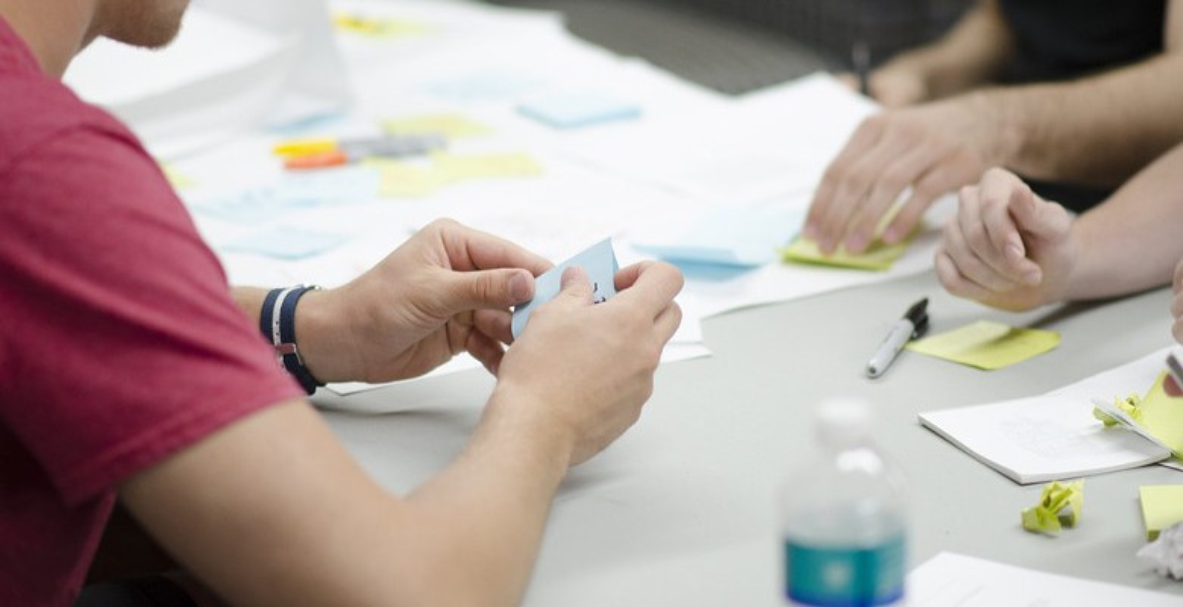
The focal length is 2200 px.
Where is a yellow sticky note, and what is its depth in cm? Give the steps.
Pixel: (988, 345)
Edges: (907, 346), (1059, 342)
Size in the image = sqrt((1059 - 907)^2 + (346 - 342)^2) = 152 px
True size ≈ 9.5 cm
Distance from the camera = focal length * true size / size in the image = 2200 * 9.5 / 152 = 137.5 cm
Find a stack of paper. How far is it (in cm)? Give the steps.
Pixel: (1054, 428)
Edges: (921, 422), (1167, 449)
Size in the image = sqrt((1167 - 921)^2 + (449 - 422)^2) = 247 px
True size ≈ 14.0 cm
Distance from the camera = focal length * true size / size in the image = 2200 * 14.0 / 247 = 124.7 cm
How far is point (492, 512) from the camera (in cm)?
110.2
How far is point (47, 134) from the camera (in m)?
1.026
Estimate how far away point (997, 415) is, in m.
1.270
